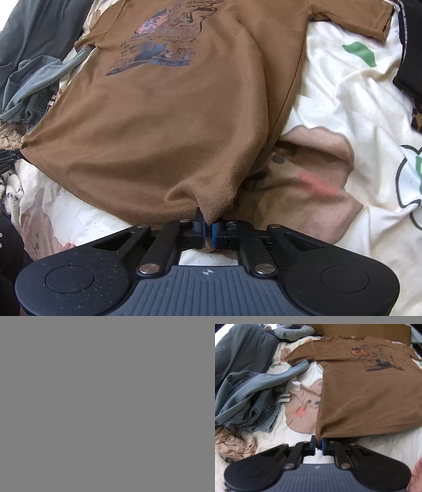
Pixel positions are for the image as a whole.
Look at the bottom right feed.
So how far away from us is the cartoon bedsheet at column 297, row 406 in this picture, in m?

~0.299 meters

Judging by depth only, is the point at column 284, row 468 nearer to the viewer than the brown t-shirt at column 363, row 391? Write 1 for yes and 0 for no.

1

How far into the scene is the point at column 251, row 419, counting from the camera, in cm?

~27.1 centimeters

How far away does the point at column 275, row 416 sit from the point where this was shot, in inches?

~11.8 inches

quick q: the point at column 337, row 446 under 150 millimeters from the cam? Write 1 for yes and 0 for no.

1

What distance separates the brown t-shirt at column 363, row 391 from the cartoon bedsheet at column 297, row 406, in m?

~0.208 meters

